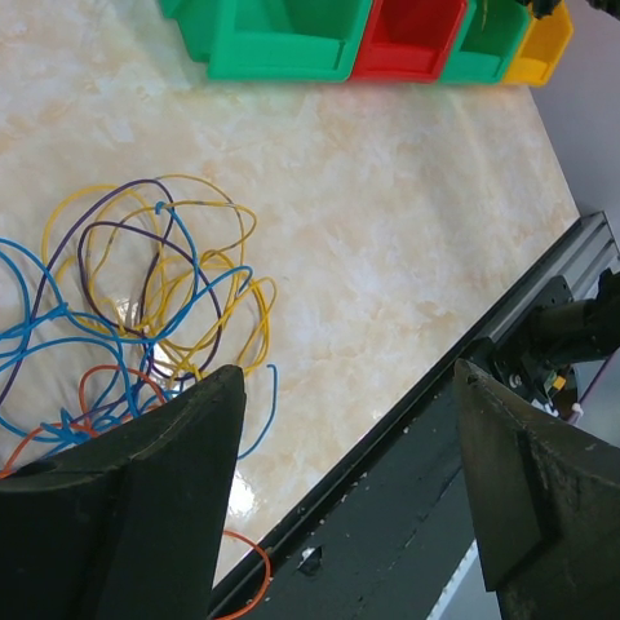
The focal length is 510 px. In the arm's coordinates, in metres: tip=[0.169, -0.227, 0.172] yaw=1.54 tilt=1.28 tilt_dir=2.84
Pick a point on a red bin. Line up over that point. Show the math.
Red bin: at (407, 22)
Where the gripper would land: (152, 416)
Error right in the picture ≈ 0.173 m
Error up in the picture ≈ 0.355 m
Picture right, in the arm's axes = (cos(yaw), sin(yaw)) = (cos(1.54), sin(1.54)) = (0.031, 1.000)
Picture up, in the arm's axes = (-sin(yaw), cos(yaw)) = (-1.000, 0.031)
Move = error right * picture right + error up * picture up = 0.173 * (0.031, 1.000) + 0.355 * (-1.000, 0.031) = (-0.350, 0.184) m
Goal = tip + move = (0.169, -0.227) + (-0.350, 0.184) = (-0.181, -0.043) m
Distance to move = sqrt((-0.350)^2 + 0.184^2) = 0.395 m
Lined up already (within 0.02 m)? 0.395 >= 0.02, so no
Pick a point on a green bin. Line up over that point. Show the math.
Green bin: at (249, 39)
Where the gripper would land: (152, 416)
Error right in the picture ≈ 0.012 m
Error up in the picture ≈ 0.217 m
Picture right, in the arm's axes = (cos(yaw), sin(yaw)) = (cos(1.54), sin(1.54)) = (0.031, 1.000)
Picture up, in the arm's axes = (-sin(yaw), cos(yaw)) = (-1.000, 0.031)
Move = error right * picture right + error up * picture up = 0.012 * (0.031, 1.000) + 0.217 * (-1.000, 0.031) = (-0.217, 0.019) m
Goal = tip + move = (0.169, -0.227) + (-0.217, 0.019) = (-0.048, -0.208) m
Distance to move = sqrt((-0.217)^2 + 0.019^2) = 0.218 m
Lined up already (within 0.02 m)? 0.218 >= 0.02, so no
